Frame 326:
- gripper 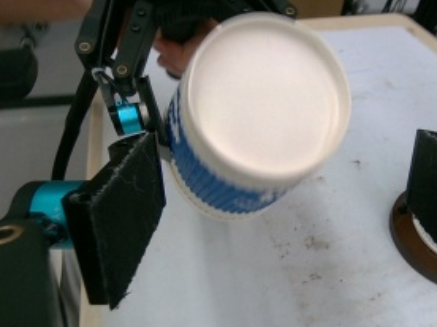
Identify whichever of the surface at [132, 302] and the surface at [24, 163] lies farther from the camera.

the surface at [24, 163]

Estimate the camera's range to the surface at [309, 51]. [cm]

13.6 centimeters

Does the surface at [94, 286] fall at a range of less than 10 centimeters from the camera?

yes

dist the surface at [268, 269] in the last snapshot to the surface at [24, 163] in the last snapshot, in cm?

124.0 centimeters

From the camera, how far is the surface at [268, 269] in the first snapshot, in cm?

27.3 centimeters

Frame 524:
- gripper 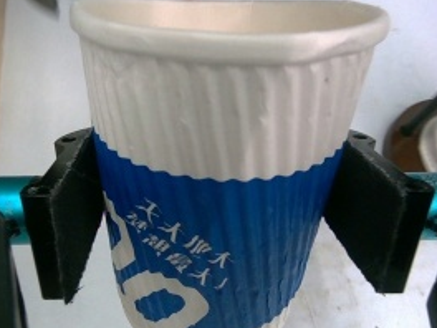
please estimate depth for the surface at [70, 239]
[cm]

7.9 centimeters

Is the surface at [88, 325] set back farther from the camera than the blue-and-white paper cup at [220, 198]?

yes

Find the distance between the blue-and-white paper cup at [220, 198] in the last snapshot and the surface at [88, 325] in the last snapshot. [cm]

14.1 centimeters

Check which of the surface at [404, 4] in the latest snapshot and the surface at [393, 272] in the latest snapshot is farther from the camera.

the surface at [404, 4] in the latest snapshot

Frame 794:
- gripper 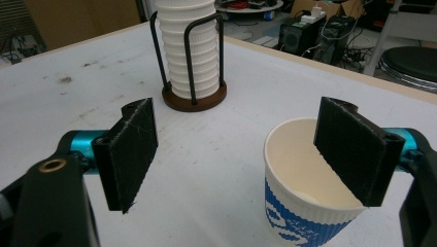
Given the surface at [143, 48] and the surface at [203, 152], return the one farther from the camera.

the surface at [143, 48]

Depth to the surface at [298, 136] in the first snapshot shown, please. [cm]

12.9 centimeters

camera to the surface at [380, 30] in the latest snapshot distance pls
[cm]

232.0 centimeters

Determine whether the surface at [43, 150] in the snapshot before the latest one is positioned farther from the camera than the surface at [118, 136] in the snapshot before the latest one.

yes

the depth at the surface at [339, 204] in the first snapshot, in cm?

31.5 centimeters

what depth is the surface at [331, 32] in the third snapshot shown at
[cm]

153.3 centimeters

